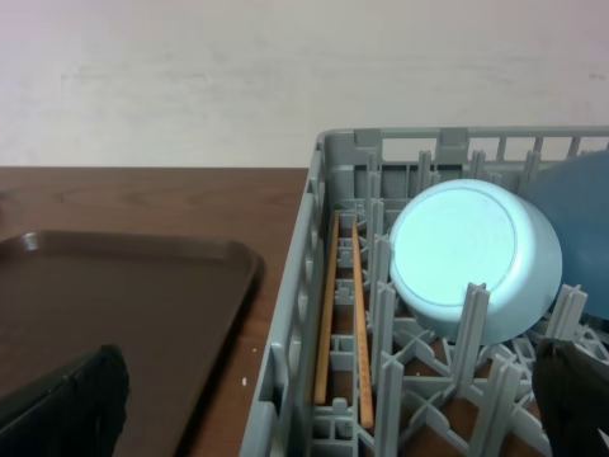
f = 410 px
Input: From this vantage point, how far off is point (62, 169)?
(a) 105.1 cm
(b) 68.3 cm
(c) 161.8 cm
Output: b
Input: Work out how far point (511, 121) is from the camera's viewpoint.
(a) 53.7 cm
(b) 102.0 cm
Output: a
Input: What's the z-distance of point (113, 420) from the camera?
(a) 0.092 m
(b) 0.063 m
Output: a
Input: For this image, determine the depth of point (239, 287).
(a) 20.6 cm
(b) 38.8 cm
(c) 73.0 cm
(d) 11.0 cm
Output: b
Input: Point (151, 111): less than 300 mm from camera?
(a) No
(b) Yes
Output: a
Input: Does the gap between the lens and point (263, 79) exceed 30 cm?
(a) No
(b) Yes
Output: b
